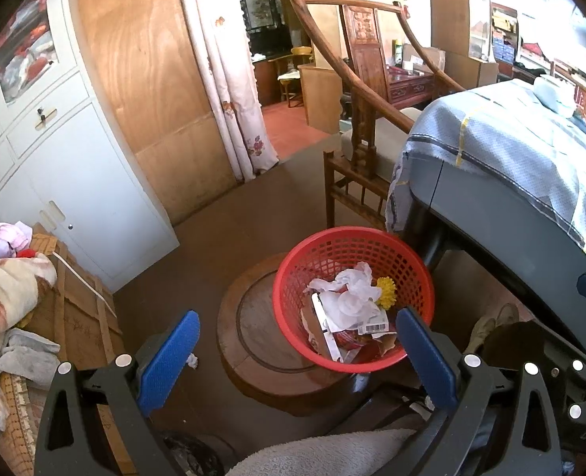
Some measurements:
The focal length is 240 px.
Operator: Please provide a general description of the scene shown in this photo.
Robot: The photo shows a cluttered indoor room with a brown floor, white cabinetry on the left and a cloth-covered table on the right. A red basket holding discarded packaging and plastic sits near the center, with a wooden chair behind it. Black gripper fingers with blue pads extend into the lower part of the view.
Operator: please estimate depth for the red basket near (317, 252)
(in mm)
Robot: About 356 mm.
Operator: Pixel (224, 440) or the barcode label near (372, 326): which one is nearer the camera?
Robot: The barcode label near (372, 326).
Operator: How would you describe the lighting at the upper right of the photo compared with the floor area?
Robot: The upper right is brightly lit, whereas the floor area is noticeably dimmer.
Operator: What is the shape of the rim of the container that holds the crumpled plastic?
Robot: The rim of the container is round.
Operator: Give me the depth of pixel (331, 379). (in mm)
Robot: About 375 mm.
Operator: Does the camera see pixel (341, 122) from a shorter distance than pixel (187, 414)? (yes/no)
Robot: No.
